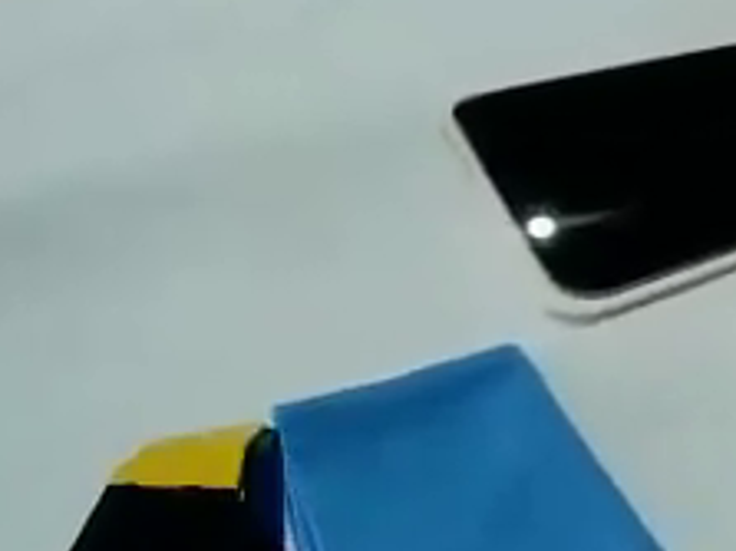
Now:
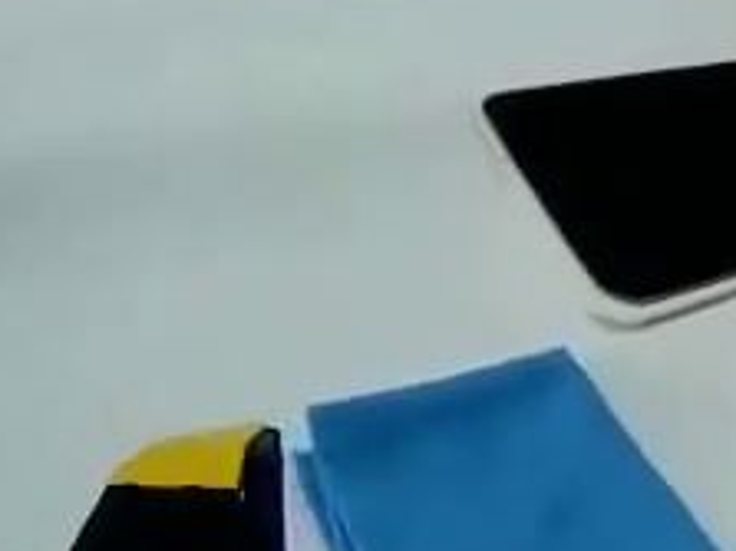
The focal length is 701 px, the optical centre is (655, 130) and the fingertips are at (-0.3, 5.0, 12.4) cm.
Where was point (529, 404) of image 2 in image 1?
[479, 398]
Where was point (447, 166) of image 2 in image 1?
[420, 174]
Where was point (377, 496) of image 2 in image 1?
[339, 489]
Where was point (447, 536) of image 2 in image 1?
[397, 524]
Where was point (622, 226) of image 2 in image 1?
[582, 222]
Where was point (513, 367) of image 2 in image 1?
[463, 364]
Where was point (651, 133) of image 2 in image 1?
[619, 128]
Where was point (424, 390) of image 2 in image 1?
[379, 388]
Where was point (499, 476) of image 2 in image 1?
[451, 468]
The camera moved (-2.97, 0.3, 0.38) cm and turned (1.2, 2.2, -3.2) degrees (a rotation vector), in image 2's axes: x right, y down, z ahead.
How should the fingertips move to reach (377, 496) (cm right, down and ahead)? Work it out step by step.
Same point in image 1: (339, 489)
Lens distortion: too large to triangulate
Depth ≈ 16.0 cm
Right of the camera ≈ -7.5 cm
Down from the camera ≈ 9.9 cm
Offset = (right, down, depth) − fingertips = (-7.5, 9.9, 16.0) − (-0.3, 5.0, 12.4) = (-7.2, 4.9, 3.6) cm
Between the fingers? no
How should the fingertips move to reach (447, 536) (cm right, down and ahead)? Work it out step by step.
Same point in image 1: (397, 524)
Lens distortion: too large to triangulate
Depth ≈ 15.5 cm
Right of the camera ≈ -5.4 cm
Down from the camera ≈ 10.6 cm
Offset = (right, down, depth) − fingertips = (-5.4, 10.6, 15.5) − (-0.3, 5.0, 12.4) = (-5.1, 5.6, 3.1) cm
Between the fingers? no
